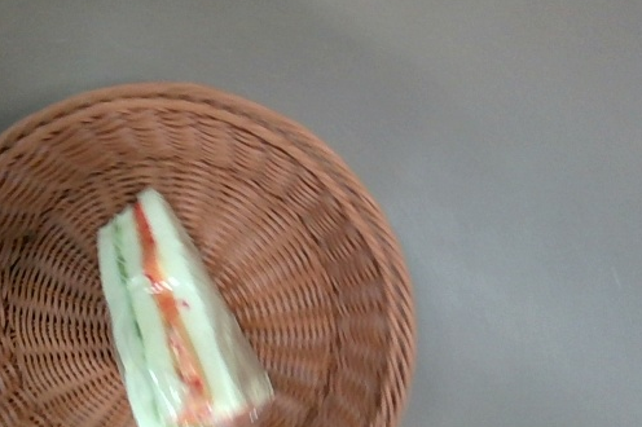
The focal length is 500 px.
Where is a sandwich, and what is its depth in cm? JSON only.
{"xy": [177, 330], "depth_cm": 26.1}
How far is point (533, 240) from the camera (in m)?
0.344
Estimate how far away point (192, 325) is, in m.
0.263
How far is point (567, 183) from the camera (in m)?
0.340
